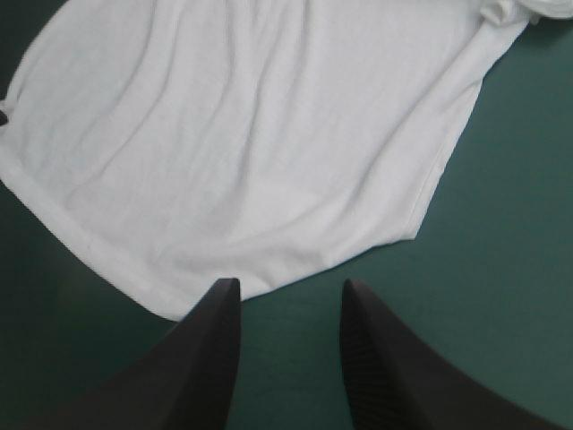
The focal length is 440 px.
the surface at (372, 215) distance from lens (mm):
347
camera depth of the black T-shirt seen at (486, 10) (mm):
not in the image
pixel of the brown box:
not in view
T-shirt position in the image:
(243, 144)
